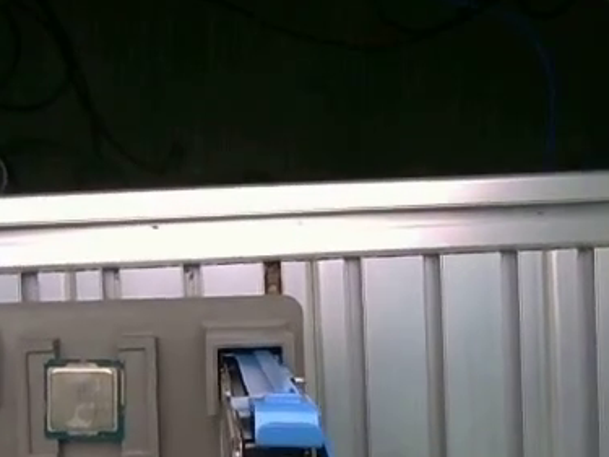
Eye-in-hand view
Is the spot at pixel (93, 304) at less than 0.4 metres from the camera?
Yes.
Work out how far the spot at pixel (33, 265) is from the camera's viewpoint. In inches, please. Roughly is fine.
About 12 inches.
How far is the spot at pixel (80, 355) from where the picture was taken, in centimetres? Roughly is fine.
About 29 centimetres.
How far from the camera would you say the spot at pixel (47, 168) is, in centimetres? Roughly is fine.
About 110 centimetres.
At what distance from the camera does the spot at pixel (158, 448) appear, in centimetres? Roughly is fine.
About 29 centimetres.
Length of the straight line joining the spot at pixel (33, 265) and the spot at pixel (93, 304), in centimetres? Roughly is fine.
About 4 centimetres.
